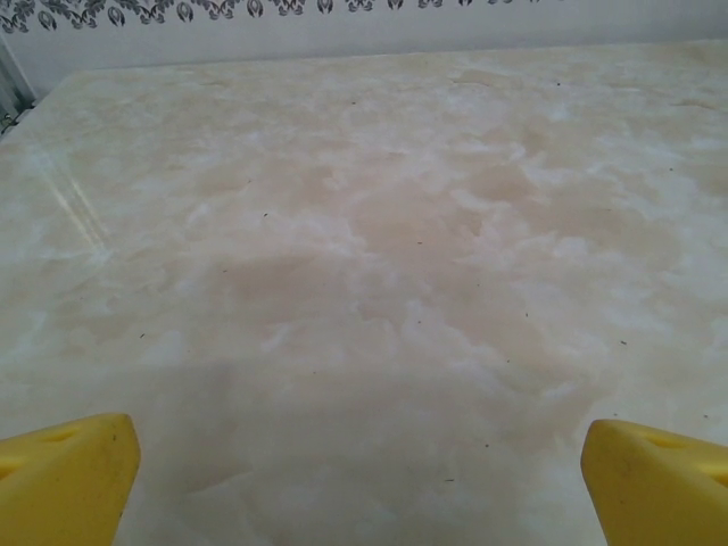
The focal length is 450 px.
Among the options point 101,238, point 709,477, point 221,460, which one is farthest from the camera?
point 101,238

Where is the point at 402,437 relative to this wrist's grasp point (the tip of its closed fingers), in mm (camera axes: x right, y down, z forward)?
(16, 25, 71)

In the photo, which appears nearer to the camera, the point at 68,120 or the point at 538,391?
the point at 538,391

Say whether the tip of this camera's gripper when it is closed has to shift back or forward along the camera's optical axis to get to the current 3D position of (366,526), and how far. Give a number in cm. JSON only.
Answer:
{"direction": "forward", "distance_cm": 5.1}

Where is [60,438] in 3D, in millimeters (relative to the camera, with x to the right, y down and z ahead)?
(-52, 29, 78)

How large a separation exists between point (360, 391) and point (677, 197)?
213 millimetres

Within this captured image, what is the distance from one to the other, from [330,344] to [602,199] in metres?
0.176

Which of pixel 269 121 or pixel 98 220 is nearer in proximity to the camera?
pixel 98 220

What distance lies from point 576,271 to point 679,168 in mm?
120

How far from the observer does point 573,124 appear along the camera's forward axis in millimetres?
307

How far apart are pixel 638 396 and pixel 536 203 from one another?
120mm

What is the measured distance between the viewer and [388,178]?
274mm

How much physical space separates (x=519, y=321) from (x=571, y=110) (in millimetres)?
203

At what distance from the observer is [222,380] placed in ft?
0.604

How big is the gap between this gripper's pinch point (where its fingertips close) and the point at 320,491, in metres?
0.072

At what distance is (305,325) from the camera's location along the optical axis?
201 mm

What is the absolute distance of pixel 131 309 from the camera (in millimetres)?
212

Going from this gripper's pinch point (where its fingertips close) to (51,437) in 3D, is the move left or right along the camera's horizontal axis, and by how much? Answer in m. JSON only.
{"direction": "left", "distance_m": 0.055}

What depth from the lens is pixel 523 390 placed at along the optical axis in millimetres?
175

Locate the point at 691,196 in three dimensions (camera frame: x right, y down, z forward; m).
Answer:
(0.189, -0.045, 0.250)

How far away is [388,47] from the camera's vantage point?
1.330ft

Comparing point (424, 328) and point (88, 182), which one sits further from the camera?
point (88, 182)

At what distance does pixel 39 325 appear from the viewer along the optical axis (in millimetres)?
207

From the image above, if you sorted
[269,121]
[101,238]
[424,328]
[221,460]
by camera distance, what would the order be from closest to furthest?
[221,460]
[424,328]
[101,238]
[269,121]

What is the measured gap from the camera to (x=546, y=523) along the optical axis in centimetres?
14.3

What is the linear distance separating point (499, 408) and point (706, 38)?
17.52 inches

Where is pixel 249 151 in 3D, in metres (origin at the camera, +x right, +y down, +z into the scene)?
(-0.072, -0.084, 0.302)
